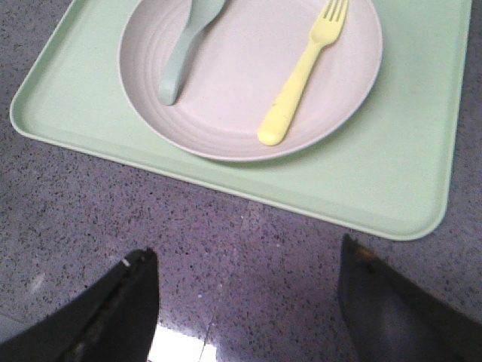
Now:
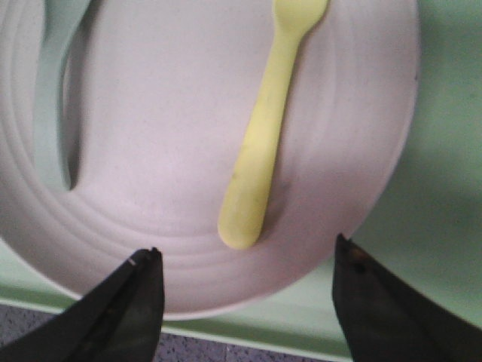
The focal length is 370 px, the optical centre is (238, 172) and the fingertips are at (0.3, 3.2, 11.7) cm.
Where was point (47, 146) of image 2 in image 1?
[170, 79]
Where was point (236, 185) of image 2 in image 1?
[274, 108]
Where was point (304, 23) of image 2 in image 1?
[325, 41]
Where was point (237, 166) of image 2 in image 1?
[276, 99]
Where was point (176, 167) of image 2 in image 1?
[237, 101]
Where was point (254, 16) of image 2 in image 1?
[298, 38]
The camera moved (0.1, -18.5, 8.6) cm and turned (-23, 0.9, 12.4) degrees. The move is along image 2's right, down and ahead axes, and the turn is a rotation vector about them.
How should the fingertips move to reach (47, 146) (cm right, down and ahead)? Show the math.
Same point in image 1: (170, 79)
Lens distortion: small
With the camera's turn undone = (170, 79) rotated by (23, -0.9, -12.4) degrees = (109, -84)
Disparity in y = -84 − 146 = -230 px
Pixels from centre = -84 − 172 = -256 px
Depth = (focal length × move down − pixels from centre × move ahead) ÷ disparity = (370 × (-18.5) − (-256) × 8.6) ÷ (-230) = (-6845 − (-2201.6)) ÷ (-230) = -4643.4 ÷ (-230) = 20.2 cm
Right of the camera = (x − centre x) × depth ÷ focal length = (47 − 238) × 20.2 ÷ 370 = -10.4 cm
Down from the camera = (y − centre y) × depth ÷ focal length = (146 − 172) × 20.2 ÷ 370 = -1.4 cm
From the fingertips = (right, down, depth) − fingertips = (-10.4, -1.4, 20.2) − (0.3, 3.2, 11.7) = (-10.7, -4.6, 8.5) cm
Between the fingers? no
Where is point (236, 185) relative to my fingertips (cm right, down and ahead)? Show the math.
Same point in image 1: (274, 108)
Lens distortion: small
With the camera's turn undone = (274, 108) rotated by (23, -0.9, -12.4) degrees = (239, -72)
Disparity in y = -72 − 185 = -257 px
Pixels from centre = -72 − 172 = -244 px
Depth = (focal length × move down − pixels from centre × move ahead) ÷ disparity = (370 × (-18.5) − (-244) × 8.6) ÷ (-257) = (-6845 − (-2098.4)) ÷ (-257) = -4746.6 ÷ (-257) = 18.5 cm
Right of the camera = (x − centre x) × depth ÷ focal length = (236 − 238) × 18.5 ÷ 370 = -0.1 cm
Down from the camera = (y − centre y) × depth ÷ focal length = (185 − 172) × 18.5 ÷ 370 = 0.7 cm
From the fingertips = (right, down, depth) − fingertips = (-0.1, 0.7, 18.5) − (0.3, 3.2, 11.7) = (-0.4, -2.5, 6.8) cm
Between the fingers? no
